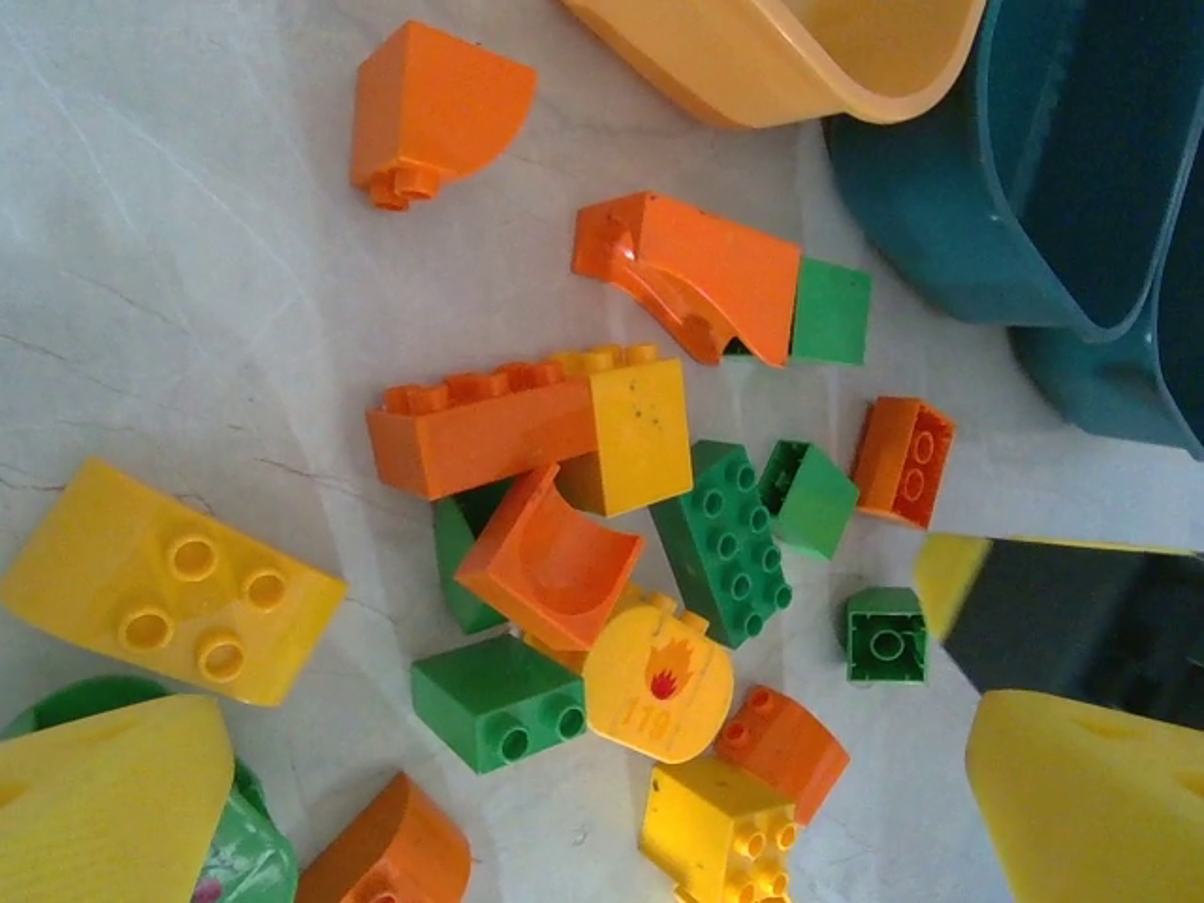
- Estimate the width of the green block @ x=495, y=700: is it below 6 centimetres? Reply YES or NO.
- YES
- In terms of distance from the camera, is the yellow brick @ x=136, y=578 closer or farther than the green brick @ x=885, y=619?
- closer
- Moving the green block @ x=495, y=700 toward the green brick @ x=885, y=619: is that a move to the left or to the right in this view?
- right
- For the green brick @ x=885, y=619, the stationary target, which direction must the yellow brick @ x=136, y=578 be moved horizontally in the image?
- right
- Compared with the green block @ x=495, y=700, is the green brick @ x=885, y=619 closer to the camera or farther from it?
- farther
